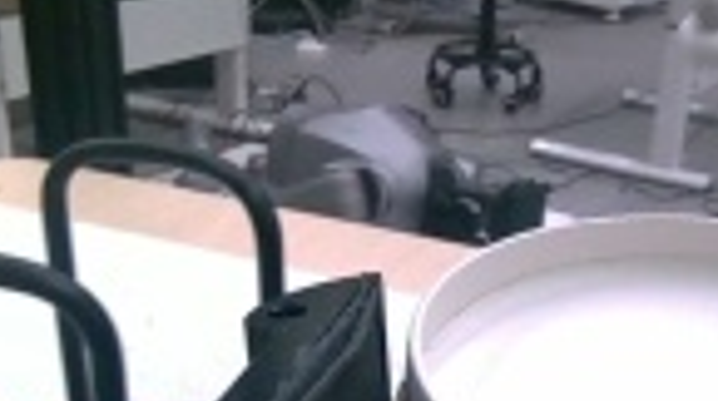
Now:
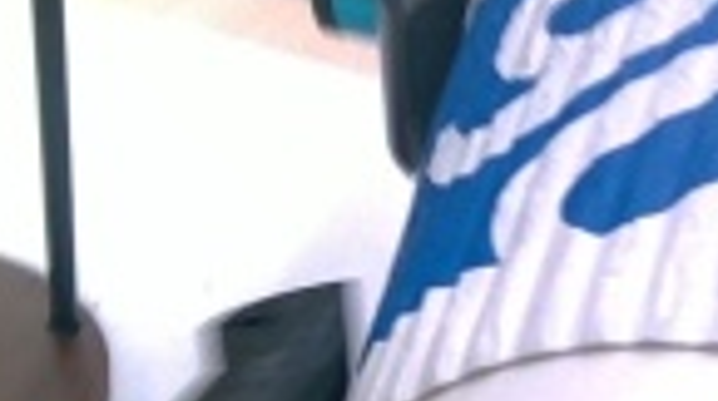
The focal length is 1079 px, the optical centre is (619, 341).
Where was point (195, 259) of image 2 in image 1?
out of view
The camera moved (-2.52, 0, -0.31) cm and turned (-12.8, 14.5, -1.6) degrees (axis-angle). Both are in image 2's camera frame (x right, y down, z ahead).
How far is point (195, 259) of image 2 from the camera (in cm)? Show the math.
Match in image 1: out of view, so can't triangulate
Depth by eye ≈ 34.7 cm
